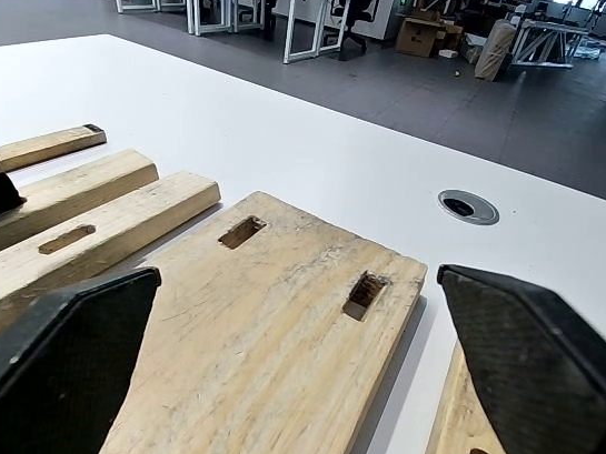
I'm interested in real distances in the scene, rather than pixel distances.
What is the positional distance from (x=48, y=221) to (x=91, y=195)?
0.033m

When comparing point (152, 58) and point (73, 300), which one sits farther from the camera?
point (152, 58)

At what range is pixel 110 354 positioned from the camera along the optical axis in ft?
0.231

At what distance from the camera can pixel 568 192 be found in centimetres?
38.9

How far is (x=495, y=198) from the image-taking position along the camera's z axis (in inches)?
14.00

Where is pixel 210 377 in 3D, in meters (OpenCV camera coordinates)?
(-0.039, 0.064, 0.138)

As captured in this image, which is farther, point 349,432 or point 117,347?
point 349,432

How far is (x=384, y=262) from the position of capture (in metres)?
0.214

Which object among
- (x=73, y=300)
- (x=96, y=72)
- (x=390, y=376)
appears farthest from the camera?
(x=96, y=72)

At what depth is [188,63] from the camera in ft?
1.875

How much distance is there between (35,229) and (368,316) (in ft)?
0.715

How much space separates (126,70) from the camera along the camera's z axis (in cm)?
50.8

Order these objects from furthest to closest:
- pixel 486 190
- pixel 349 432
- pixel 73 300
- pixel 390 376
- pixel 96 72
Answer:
pixel 96 72 > pixel 486 190 > pixel 390 376 > pixel 349 432 > pixel 73 300

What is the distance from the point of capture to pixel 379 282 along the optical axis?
200 mm

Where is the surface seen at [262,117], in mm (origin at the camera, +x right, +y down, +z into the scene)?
(-51, -138, 441)

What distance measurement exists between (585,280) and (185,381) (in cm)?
30.6

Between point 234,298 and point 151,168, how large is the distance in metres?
0.165

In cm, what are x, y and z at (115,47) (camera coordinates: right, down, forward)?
(-31.7, -30.3, 59.7)

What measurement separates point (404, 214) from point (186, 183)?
0.621ft

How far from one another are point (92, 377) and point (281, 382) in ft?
0.298

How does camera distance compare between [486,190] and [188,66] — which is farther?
[188,66]

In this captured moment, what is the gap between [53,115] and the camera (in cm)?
36.8

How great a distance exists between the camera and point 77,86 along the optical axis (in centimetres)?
44.2
